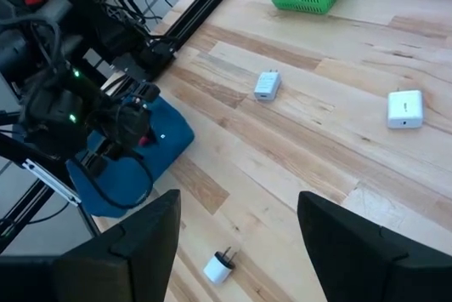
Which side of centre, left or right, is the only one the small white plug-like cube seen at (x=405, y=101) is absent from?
left
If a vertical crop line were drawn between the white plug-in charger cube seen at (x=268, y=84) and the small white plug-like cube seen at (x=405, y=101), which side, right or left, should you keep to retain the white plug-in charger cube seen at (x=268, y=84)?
left
